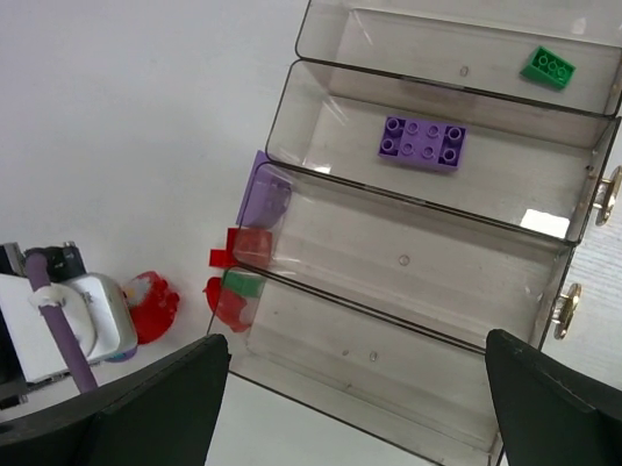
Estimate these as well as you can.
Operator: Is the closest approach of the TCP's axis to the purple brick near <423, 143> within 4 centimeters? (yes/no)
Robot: no
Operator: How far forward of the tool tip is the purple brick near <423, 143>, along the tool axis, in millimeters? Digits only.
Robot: 223
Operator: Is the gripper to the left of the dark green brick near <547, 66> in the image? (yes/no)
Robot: yes
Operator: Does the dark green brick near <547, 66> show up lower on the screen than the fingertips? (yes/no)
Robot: no
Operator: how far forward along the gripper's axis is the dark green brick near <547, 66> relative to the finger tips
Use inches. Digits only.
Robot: 10.0
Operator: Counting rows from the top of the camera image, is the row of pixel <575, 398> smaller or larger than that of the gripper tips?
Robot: larger
